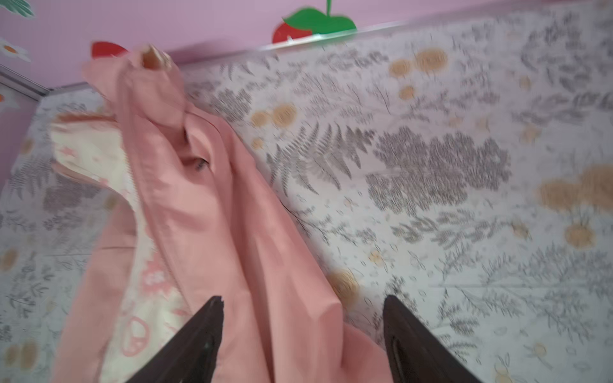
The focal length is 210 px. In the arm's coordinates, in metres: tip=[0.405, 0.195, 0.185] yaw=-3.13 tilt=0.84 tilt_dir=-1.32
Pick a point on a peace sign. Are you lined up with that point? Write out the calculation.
Peace sign: pixel (134, 334)
Going straight down, the gripper lands at: (338, 284)
Error right in the picture: about -0.182 m
Error up in the picture: about -0.037 m
Picture right, in the arm's axes = (cos(yaw), sin(yaw)) = (cos(-3.13), sin(-3.13)) = (-1.000, -0.012)
Picture up, in the arm's axes = (-sin(yaw), cos(yaw)) = (0.012, -1.000)
Move = error right * picture right + error up * picture up = -0.182 * (-1.000, -0.012) + (-0.037) * (0.012, -1.000) = (0.182, 0.039) m
Goal = tip + move = (0.405, 0.195) + (0.182, 0.039) = (0.587, 0.234) m
Distance to move = sqrt(0.182^2 + 0.039^2) = 0.186 m
Lined up (within 0.02 m)? 0.186 >= 0.02, so no
